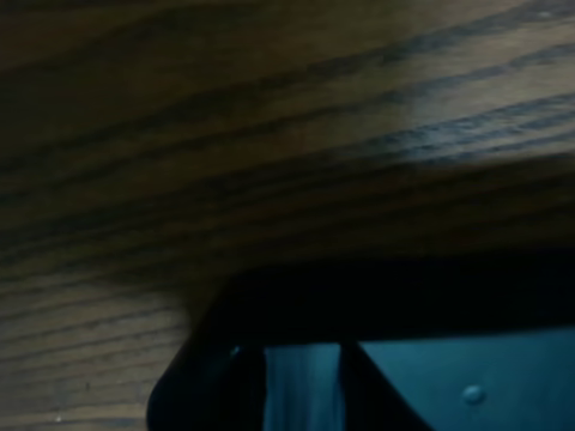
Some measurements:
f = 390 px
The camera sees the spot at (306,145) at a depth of 10.3 cm.
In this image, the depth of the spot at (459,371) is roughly 12.7 cm.
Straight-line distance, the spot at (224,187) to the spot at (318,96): 3.5 cm.
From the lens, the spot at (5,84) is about 9.8 cm away.
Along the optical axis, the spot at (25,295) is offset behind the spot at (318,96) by 2.2 cm.
